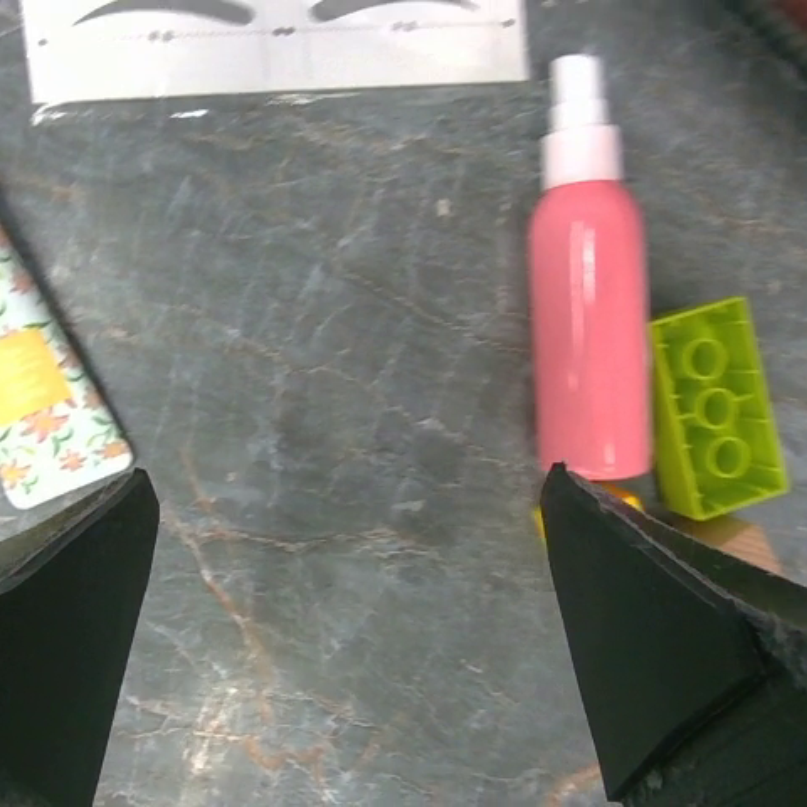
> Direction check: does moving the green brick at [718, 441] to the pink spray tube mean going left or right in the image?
Left.
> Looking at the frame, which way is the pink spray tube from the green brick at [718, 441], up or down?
Up.
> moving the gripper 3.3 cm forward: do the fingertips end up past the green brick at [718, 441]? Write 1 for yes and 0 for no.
0
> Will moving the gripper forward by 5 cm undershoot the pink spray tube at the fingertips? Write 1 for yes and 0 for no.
1
